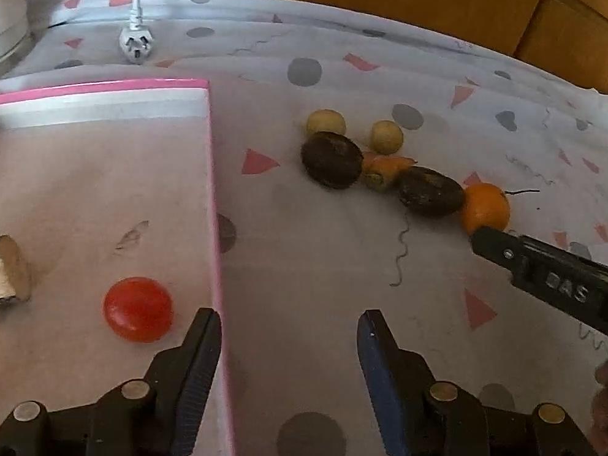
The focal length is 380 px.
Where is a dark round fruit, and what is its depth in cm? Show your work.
Location: (333, 160)
Endpoints: (307, 140), (357, 179)
Size in the image = √((357 - 307)² + (179 - 140)²) = 63 px
Actual size ≈ 4.1 cm
Distance = focal length × actual size / size in the image = 380 × 4.1 / 63 = 24.7 cm
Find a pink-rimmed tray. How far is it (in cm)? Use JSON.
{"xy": [98, 176], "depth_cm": 21.2}
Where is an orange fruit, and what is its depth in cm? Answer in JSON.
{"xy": [486, 204], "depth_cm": 22.7}
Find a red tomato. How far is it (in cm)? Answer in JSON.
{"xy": [135, 304], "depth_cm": 14.4}
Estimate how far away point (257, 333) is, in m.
0.171
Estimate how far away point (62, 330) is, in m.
0.149
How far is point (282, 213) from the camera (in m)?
0.221
